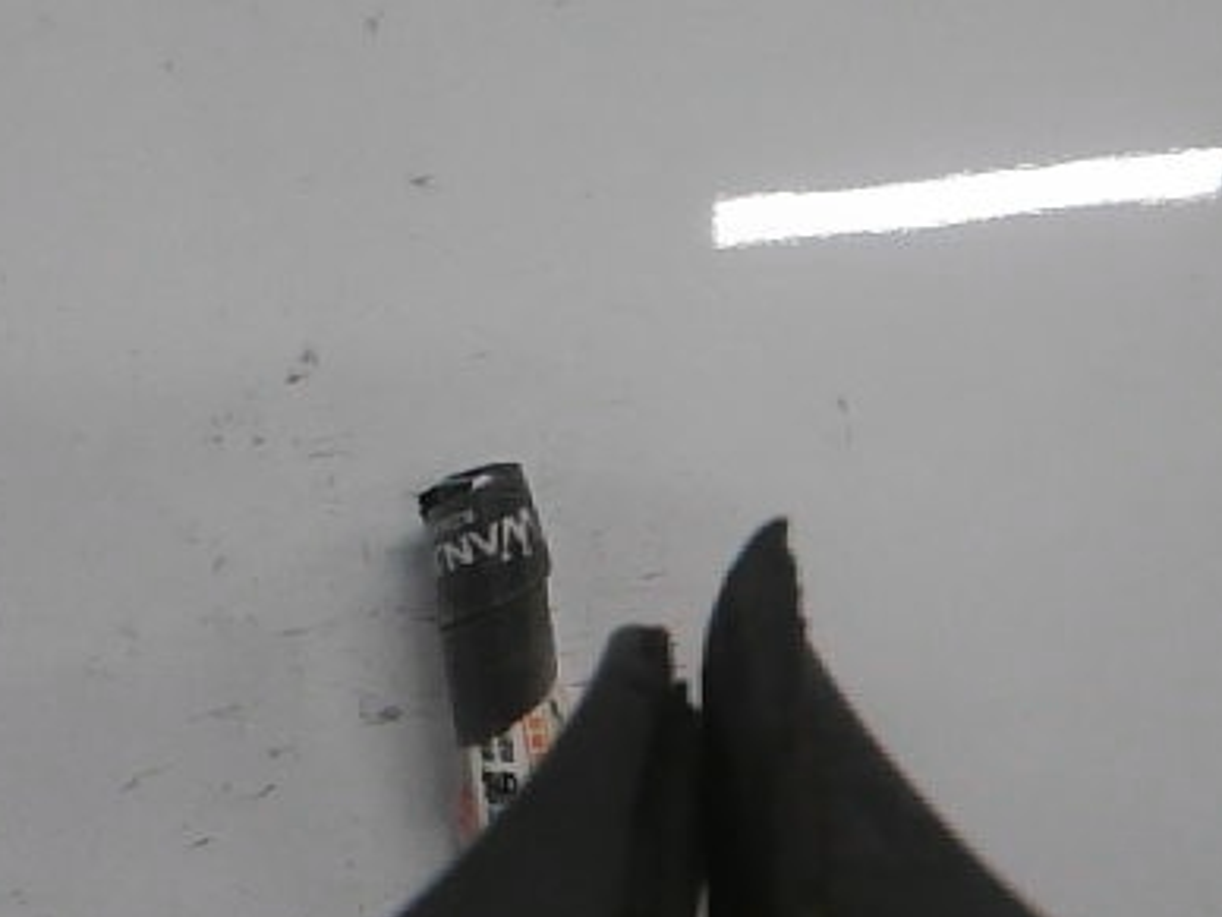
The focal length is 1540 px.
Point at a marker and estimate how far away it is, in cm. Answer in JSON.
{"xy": [492, 559], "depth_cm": 26.4}
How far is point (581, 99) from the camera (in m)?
0.29
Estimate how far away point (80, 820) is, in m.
0.29
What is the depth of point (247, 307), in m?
0.29
